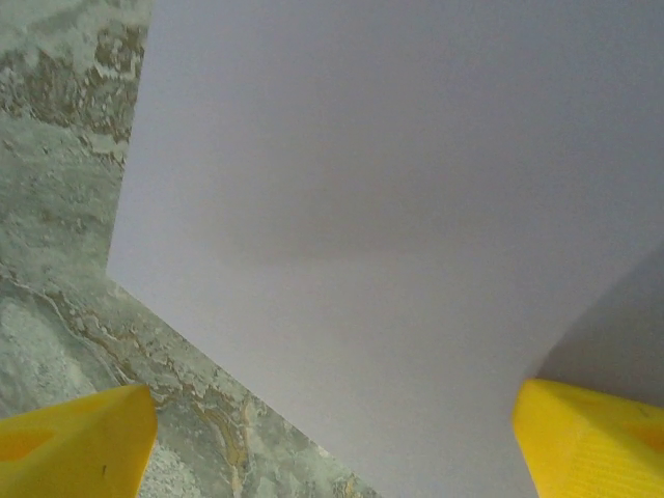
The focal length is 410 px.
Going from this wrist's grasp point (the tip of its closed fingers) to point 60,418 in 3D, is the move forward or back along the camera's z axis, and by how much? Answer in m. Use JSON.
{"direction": "back", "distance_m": 0.019}

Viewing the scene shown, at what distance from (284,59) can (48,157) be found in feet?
0.40

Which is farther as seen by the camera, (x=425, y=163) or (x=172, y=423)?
(x=172, y=423)

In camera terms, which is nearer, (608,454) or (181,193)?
(608,454)

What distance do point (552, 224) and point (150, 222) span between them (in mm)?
127

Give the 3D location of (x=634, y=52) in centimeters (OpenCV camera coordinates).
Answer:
(5.5, -3.6, 7.4)

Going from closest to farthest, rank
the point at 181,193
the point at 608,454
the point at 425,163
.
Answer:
the point at 608,454, the point at 425,163, the point at 181,193

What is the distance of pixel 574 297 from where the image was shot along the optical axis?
8.5 centimetres

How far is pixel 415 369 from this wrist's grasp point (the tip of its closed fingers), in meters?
0.02

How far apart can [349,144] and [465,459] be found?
86 millimetres

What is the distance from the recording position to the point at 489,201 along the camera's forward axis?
0.09m

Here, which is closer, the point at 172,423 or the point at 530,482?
the point at 530,482

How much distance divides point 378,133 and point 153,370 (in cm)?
12.7

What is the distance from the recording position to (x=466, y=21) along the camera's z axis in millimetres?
86

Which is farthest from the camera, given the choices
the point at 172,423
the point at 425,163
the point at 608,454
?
the point at 172,423

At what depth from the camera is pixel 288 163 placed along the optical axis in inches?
4.44

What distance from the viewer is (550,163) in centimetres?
8.3

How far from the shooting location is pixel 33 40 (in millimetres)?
159

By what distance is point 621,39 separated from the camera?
74 millimetres

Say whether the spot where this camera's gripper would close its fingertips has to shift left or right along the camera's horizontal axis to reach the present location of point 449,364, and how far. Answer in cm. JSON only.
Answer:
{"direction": "right", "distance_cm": 2.8}

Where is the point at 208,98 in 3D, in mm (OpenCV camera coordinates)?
(-38, -46, 123)

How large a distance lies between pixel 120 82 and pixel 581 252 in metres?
0.15

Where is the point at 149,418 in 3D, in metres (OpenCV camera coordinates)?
(-0.042, 0.039, 0.092)

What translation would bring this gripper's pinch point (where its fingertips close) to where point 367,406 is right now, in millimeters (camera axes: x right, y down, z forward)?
(9, 9, 21)

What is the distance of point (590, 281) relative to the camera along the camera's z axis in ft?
0.27

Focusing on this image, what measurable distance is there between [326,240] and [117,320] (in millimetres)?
106

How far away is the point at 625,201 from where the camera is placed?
7.8cm
